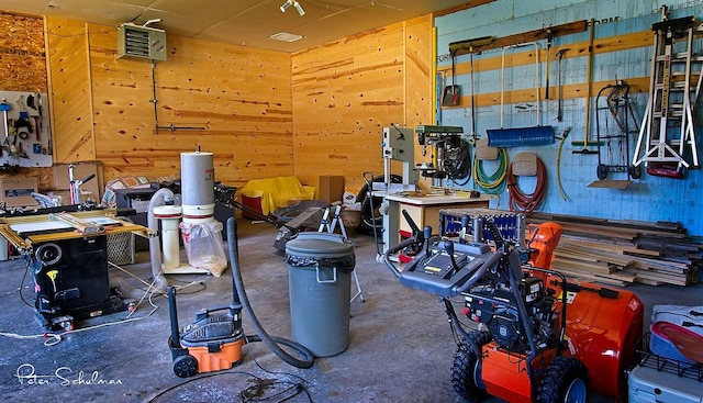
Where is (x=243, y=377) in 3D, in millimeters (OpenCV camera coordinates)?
(-617, 1003, 2734)

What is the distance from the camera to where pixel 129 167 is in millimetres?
7219

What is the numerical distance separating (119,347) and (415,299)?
2.25 metres

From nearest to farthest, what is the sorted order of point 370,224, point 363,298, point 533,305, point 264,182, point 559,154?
point 533,305 → point 363,298 → point 559,154 → point 370,224 → point 264,182

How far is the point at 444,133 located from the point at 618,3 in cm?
211

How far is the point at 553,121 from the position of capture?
5.20 metres

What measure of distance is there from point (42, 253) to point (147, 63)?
4812mm

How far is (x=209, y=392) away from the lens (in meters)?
2.57

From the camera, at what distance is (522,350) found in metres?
2.15

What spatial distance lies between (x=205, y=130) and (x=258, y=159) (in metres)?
1.07

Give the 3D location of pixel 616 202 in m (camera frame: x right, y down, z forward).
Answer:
(2.67, 0.01, 4.82)

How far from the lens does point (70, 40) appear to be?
260 inches

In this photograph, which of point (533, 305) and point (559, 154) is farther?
point (559, 154)

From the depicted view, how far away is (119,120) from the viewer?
709cm

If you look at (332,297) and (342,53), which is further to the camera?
(342,53)

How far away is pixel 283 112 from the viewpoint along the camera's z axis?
28.9 ft

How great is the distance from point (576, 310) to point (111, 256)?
4704 mm

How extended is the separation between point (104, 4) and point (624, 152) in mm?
6144

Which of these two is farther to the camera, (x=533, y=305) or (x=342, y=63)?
(x=342, y=63)

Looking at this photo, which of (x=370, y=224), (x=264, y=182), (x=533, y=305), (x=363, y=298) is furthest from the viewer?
(x=264, y=182)

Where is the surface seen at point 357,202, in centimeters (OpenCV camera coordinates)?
(9, 2, 700)

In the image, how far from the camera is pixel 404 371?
278cm

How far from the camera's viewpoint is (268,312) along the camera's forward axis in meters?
3.75
